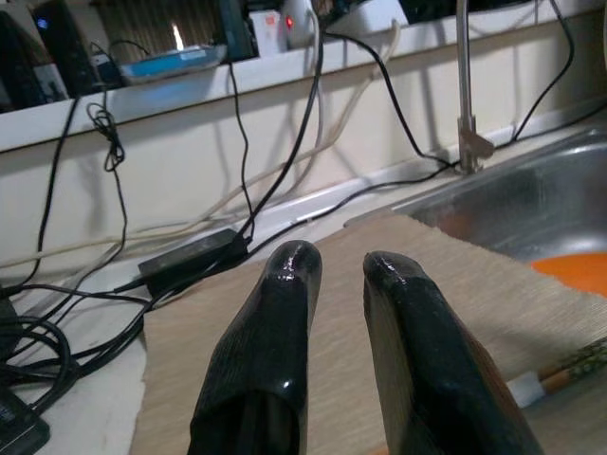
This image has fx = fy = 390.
If I'm looking through this camera, how far away is the faucet at pixel (464,85) (centimetres)?
Answer:
About 59.7 cm.
What depth would a depth sensor at the camera report for the black power adapter at pixel (194,260) (centimetres)?
Answer:
About 45.9 cm.
camera to pixel (5,106) distance pls
Give it in centimetres.
Answer:
About 42.8 cm.
Along the viewing direction, how far away is pixel (9,300) (centimetres)?
Answer:
About 41.5 cm.
depth of pixel (351,109) relative to pixel (26,373), how much more
Give it in centimetres.
Answer:
About 23.4 cm.
How much distance separates the camera from pixel (549,431) (centimetres)?
Answer:
About 19.1 cm.
How far does the camera sit from pixel (190,242) (centimetres)?
Answer:
About 50.0 cm.
